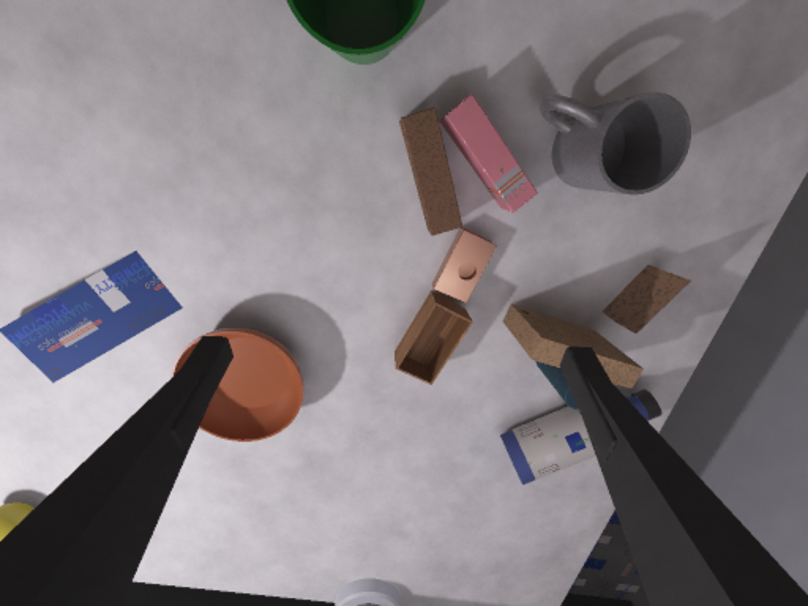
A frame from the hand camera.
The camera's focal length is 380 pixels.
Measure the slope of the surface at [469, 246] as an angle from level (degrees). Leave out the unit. 0
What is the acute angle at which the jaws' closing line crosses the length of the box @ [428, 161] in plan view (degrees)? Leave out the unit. 72
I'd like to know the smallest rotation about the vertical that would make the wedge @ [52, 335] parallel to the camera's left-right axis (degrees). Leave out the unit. 28
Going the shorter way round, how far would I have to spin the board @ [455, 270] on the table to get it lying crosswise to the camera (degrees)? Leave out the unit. 65
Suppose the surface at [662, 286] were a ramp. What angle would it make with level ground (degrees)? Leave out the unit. 90
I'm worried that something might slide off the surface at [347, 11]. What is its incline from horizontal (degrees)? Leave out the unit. 0
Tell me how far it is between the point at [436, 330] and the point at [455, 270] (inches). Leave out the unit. 3
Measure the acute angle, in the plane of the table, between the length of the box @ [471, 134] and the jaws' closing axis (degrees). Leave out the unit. 49
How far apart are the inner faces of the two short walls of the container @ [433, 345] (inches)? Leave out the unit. 3
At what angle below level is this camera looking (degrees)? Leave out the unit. 70
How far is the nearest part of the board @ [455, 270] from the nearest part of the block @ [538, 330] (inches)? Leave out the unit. 2
